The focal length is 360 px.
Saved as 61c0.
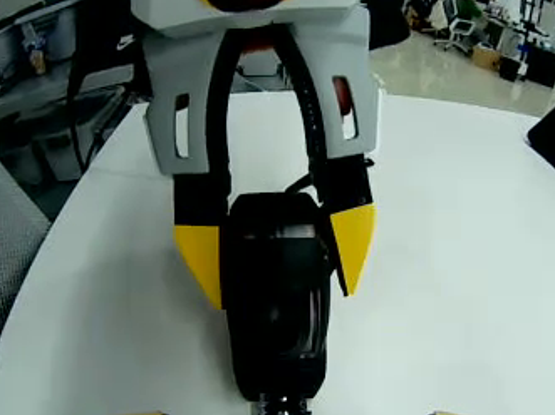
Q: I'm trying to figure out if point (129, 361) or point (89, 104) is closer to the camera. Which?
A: Point (129, 361)
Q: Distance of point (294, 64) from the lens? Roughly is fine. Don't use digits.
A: Fourteen centimetres
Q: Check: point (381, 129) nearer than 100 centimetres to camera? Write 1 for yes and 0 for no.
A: 1
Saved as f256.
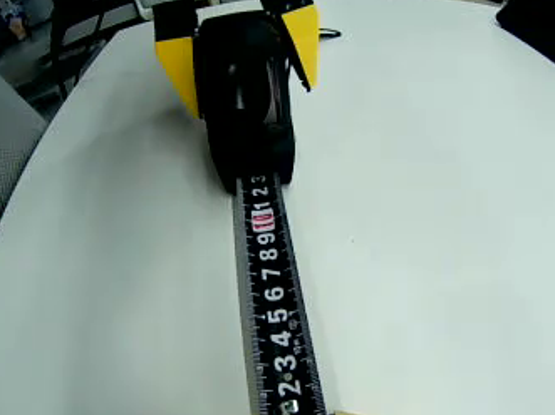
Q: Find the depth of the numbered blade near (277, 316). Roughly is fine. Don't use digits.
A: Fourteen centimetres
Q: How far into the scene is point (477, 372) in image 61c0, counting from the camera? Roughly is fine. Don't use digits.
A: Seventeen centimetres
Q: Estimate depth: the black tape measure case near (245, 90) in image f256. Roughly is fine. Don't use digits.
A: Sixteen centimetres
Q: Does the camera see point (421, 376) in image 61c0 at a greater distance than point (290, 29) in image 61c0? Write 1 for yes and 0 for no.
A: 1
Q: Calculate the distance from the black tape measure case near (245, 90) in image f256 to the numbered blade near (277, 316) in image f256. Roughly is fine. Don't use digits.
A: Ten centimetres
